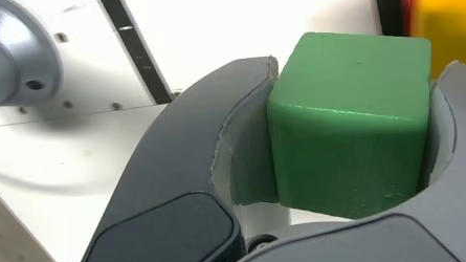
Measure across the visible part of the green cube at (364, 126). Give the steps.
Real size: about 3.7 cm
Endpoints: (268, 121), (427, 130)
Size in the image = sqrt((427 - 268)^2 + (130 - 121)^2) = 159 px
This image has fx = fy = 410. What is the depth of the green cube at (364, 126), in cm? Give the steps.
Distance from the camera = focal length * real size / size in the image = 410 * 3.7 / 159 = 9.5 cm
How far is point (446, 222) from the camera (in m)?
0.06
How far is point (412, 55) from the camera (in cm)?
11.0
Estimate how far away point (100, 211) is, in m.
0.45
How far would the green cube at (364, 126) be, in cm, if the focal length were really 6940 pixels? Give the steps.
Distance from the camera = focal length * real size / size in the image = 6940 * 3.7 / 159 = 161.5 cm
